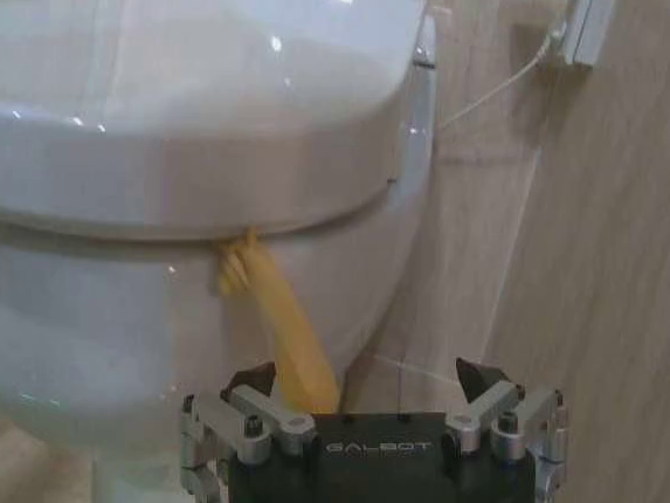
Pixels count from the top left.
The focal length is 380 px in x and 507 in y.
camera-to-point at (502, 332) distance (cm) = 67.6
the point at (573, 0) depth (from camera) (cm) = 58.6
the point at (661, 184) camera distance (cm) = 34.6
